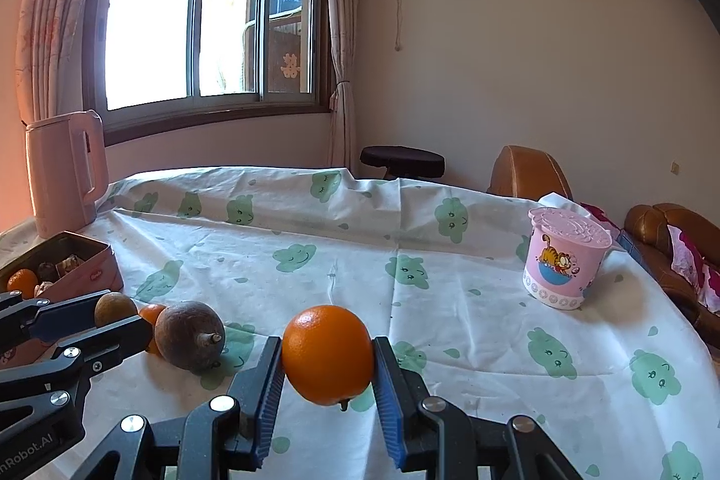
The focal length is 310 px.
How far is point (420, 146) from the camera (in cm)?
224.0
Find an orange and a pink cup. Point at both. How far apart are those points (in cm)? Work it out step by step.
Orange: pixel (327, 353), depth ≈ 10.1 cm
Pink cup: pixel (569, 245), depth ≈ 22.2 cm
Offset in the image plane ≈ 23.6 cm
Depth offset = 22.2 - 10.1 = 12.1 cm
Straight-line distance = sqrt(offset in the image plane^2 + depth offset^2) = sqrt(23.6^2 + 12.1^2) = 26.5 cm
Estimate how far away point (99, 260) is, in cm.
24.4
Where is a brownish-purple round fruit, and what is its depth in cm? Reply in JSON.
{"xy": [189, 333], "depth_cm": 17.4}
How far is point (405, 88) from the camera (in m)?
2.083
